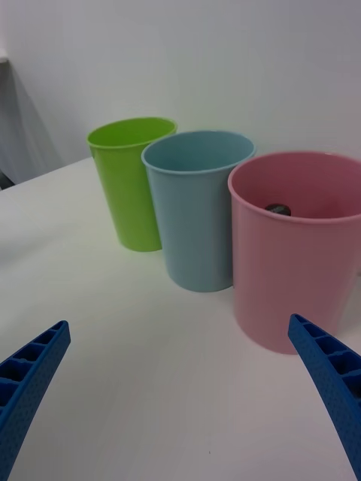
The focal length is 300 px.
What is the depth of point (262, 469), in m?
0.303
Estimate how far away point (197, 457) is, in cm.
31.7
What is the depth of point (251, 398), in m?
0.359
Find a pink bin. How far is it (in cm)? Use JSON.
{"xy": [293, 278], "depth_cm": 31.2}
